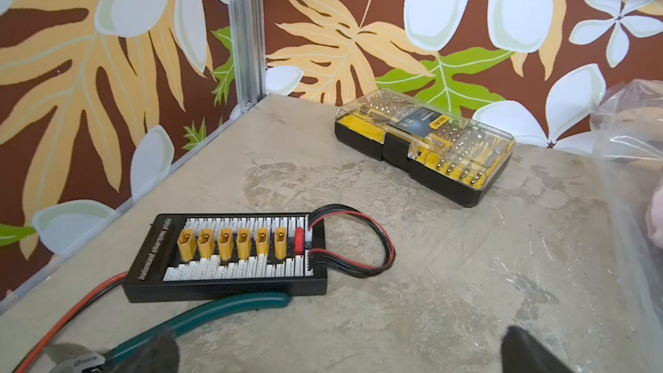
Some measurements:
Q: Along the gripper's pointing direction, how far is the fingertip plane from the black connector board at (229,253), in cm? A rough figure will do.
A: 13 cm
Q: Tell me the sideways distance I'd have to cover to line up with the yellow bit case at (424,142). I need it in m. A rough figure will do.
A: right 0.09 m
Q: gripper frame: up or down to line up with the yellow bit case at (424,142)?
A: down
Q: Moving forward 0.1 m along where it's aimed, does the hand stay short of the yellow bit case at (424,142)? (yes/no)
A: yes
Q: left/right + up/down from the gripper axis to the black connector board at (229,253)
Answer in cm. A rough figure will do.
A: left 9 cm and down 8 cm
